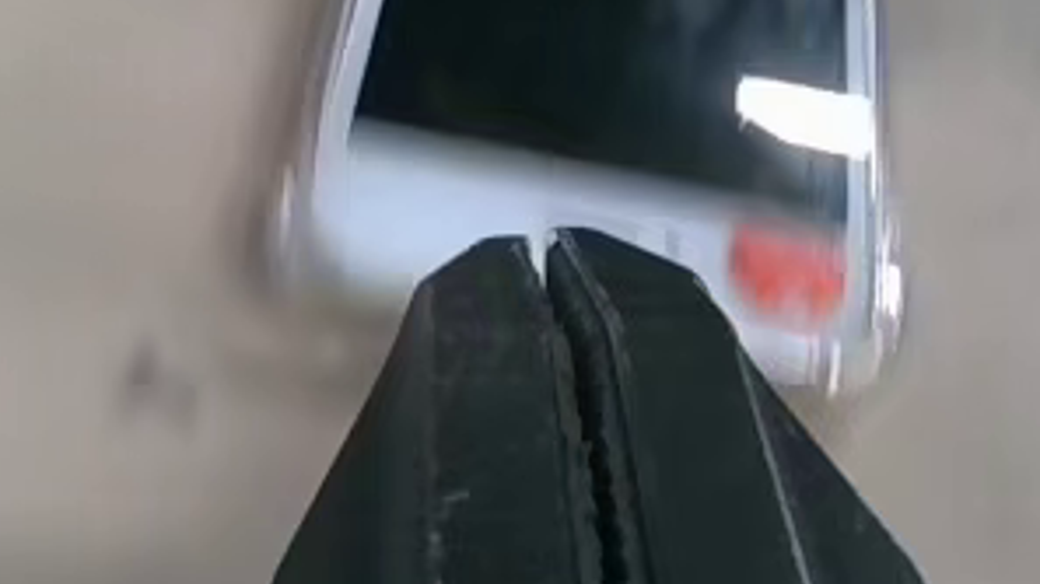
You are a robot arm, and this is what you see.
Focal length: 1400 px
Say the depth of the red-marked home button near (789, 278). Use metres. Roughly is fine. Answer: Maybe 0.13 m.
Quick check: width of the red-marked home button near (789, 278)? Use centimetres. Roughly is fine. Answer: 1 cm, roughly.
